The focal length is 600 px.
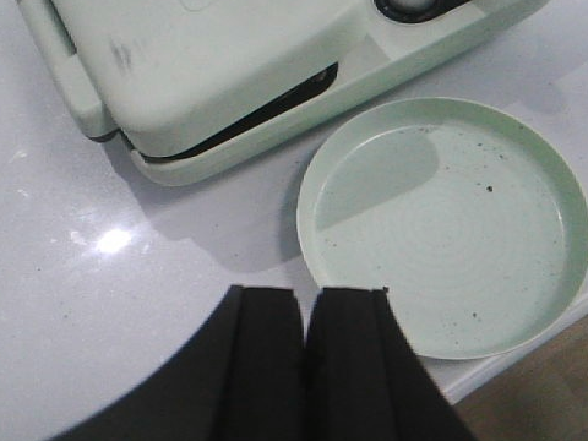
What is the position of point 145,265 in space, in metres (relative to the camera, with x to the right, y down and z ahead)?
(-0.098, 0.029, 0.402)

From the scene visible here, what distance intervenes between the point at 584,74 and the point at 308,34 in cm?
23.9

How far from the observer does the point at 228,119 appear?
0.349 meters

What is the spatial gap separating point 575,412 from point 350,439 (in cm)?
115.6

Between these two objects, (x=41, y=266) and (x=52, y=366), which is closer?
(x=52, y=366)

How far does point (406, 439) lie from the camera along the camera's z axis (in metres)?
0.075

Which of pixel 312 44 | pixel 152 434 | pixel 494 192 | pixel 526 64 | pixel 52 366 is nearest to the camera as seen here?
pixel 152 434

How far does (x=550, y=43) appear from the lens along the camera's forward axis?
1.511 ft

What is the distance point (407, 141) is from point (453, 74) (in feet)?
0.250

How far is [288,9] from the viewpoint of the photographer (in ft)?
1.113

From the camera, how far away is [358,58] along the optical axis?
1.280ft

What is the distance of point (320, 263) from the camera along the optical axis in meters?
0.386

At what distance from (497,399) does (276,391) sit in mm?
1115

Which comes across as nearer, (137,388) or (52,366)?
(137,388)

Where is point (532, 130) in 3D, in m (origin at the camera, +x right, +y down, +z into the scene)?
(0.161, -0.061, 0.401)

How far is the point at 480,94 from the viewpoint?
0.444 meters

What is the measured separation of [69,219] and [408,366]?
0.372 m

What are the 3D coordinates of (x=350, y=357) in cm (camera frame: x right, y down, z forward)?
(0.9, 2.0, 9.1)

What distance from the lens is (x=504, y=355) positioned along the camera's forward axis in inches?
14.20

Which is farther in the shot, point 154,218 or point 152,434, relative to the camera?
point 154,218

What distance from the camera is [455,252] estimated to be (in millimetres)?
385

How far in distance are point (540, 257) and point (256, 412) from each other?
0.339m

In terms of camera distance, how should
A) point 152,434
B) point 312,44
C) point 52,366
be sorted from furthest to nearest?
point 52,366 > point 312,44 > point 152,434
